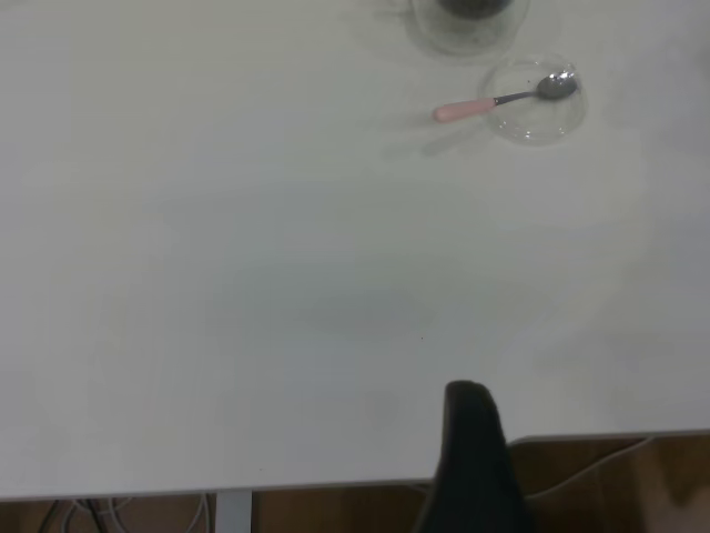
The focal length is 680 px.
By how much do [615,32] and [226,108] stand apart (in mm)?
351

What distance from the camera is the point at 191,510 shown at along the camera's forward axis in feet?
3.866

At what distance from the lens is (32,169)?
552 millimetres

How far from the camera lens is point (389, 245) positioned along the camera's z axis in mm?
524

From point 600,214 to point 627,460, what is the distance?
818 millimetres

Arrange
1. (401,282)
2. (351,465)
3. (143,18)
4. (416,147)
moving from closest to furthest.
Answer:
(351,465)
(401,282)
(416,147)
(143,18)

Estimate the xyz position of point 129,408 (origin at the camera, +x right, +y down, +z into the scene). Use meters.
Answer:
(-0.161, 0.092, 0.471)

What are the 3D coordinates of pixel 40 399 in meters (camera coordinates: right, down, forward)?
(-0.222, 0.086, 0.473)

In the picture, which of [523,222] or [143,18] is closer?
[523,222]

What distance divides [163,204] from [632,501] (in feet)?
3.270

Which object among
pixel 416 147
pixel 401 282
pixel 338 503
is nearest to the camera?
pixel 401 282

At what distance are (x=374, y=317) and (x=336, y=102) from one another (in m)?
0.199

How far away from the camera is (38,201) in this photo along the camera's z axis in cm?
53.9

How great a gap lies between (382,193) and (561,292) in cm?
15.8

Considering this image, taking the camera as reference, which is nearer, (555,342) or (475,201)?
(555,342)

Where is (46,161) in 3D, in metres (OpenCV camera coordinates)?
(-0.256, -0.091, 0.555)

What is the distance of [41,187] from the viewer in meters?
0.545

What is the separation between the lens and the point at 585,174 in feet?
1.806

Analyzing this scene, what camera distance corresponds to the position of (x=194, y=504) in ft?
3.882

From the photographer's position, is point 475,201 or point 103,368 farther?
point 475,201

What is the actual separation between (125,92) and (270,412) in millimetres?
309

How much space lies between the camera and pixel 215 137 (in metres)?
0.567

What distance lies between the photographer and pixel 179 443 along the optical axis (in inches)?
18.15
